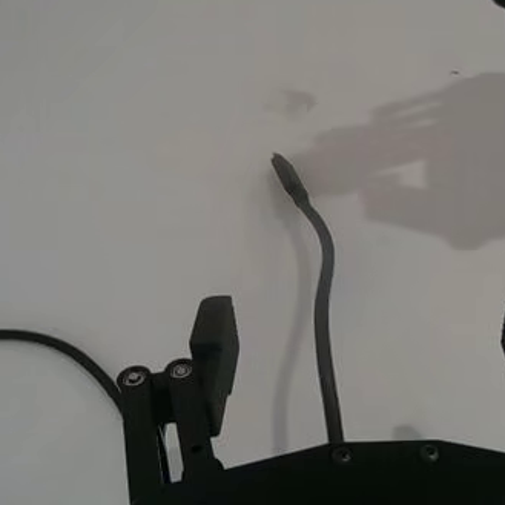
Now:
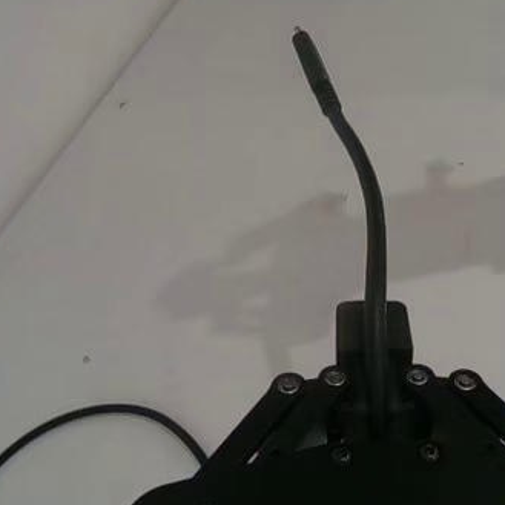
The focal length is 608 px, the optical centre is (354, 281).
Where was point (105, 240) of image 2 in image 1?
[8, 122]
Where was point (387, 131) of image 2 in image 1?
[366, 23]
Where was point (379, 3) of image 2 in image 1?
out of view
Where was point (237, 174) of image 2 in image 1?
[178, 56]
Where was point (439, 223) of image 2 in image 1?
[425, 142]
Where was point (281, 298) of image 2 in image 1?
[229, 215]
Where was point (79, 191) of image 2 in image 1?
out of view
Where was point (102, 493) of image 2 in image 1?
out of view
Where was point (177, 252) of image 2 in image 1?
[100, 146]
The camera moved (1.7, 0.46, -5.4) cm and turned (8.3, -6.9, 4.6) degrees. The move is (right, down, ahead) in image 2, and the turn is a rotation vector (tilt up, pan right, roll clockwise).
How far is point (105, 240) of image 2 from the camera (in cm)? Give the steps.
In image 1: (8, 122)
Lens distortion: small
Corrected for the turn = (8, 122) rotated by (-8.3, 6.9, -4.6) degrees = (99, 243)
Disparity in x = 99 - 105 = -6 px, too small to triangulate
Estimated depth ≈ 44.4 cm
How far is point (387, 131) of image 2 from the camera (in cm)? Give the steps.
In image 1: (366, 23)
Lens distortion: small
Corrected for the turn = (366, 23) rotated by (-8.3, 6.9, -4.6) degrees = (421, 117)
Disparity in x = 421 - 387 = 34 px
Pixels from centre = 421 - 354 = 67 px
Depth = (focal length · move right - pixels from centre · move ahead) / disparity = (608 · 1.7 - 67 · (-5.4)) / 34 = (1033.6 - (-361.8)) / 34 = 1395.4 / 34 = 41.0 cm
